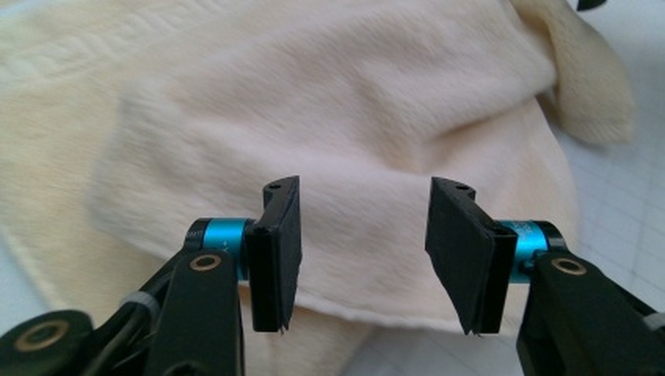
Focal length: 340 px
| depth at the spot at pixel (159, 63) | 23.8 centimetres |
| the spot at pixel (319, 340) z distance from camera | 14.9 centimetres |
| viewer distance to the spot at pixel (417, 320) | 15.2 centimetres |
